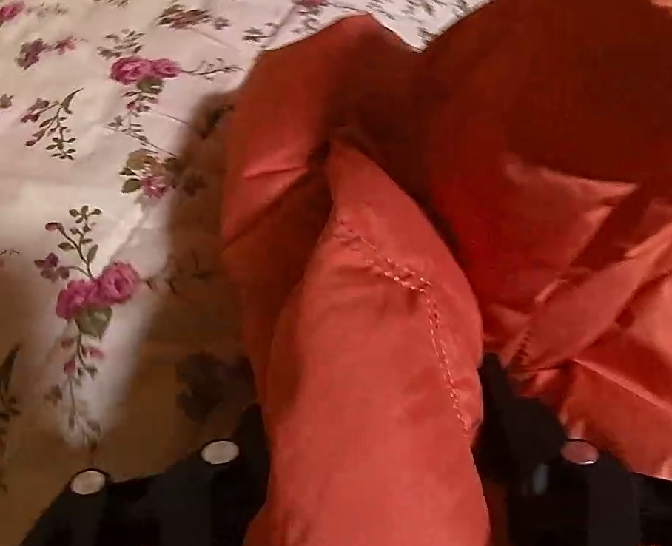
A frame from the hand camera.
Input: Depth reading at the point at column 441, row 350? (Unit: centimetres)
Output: 8.4 cm
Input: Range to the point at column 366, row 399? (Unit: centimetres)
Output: 7.2 cm
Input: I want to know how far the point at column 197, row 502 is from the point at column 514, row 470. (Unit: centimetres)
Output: 5.5 cm
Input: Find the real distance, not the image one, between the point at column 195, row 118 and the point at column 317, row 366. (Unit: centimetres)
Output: 13.9 cm
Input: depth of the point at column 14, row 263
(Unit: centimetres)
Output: 12.0 cm
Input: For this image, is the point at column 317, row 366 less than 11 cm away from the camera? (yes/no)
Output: Yes
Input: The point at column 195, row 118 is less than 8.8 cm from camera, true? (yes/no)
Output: No
